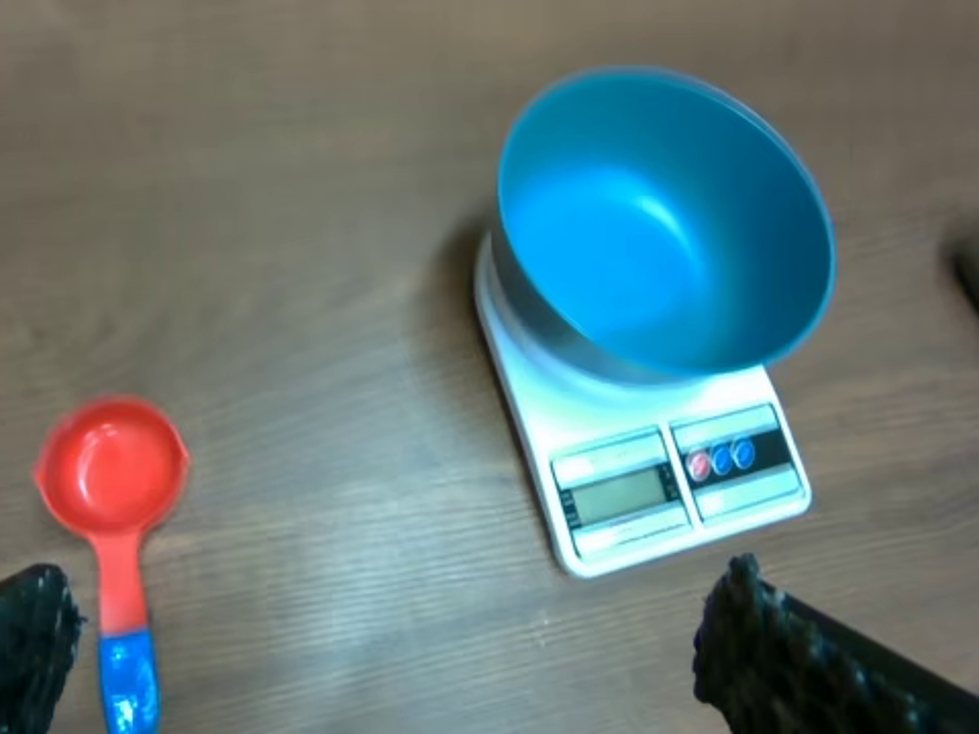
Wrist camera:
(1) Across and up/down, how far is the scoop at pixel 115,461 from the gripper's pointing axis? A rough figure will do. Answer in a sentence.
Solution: Move the gripper 139 millimeters to the left and 110 millimeters down.
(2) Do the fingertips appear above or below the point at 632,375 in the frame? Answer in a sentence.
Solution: The fingertips appear below the point at 632,375 in the frame.
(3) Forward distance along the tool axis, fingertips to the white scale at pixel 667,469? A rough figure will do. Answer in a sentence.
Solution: The white scale lies ahead of the gripper tips, along the gripper axis, by 223 millimeters.
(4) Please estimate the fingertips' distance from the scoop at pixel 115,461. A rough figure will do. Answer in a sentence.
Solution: The scoop at pixel 115,461 lies roughly 266 millimeters from the fingertips.
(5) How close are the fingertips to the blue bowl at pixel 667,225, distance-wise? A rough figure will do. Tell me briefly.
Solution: Distance from the fingertips to the blue bowl: 345 millimeters.
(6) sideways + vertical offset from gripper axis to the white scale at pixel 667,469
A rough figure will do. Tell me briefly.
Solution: Go 142 millimeters to the right and 132 millimeters down.
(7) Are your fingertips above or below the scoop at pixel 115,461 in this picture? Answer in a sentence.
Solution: The fingertips appear below the scoop at pixel 115,461 in the picture.
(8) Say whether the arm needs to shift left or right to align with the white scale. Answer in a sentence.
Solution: To reach the white scale, the hand has to go right.
